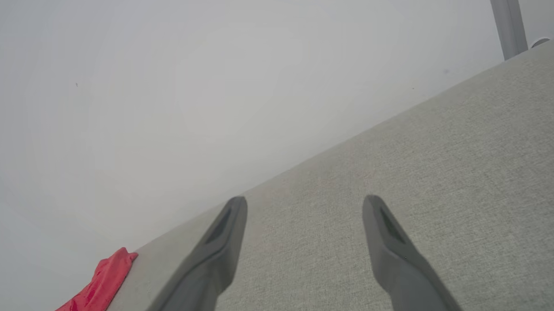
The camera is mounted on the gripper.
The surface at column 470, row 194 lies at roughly 229mm from the camera.
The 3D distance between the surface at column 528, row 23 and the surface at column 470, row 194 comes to 522mm.
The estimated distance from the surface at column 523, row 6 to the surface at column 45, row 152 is 1119mm.
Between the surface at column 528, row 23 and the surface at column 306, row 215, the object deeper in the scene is the surface at column 528, row 23.
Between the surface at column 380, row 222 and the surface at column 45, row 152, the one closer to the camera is the surface at column 380, row 222.
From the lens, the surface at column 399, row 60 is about 524mm away.
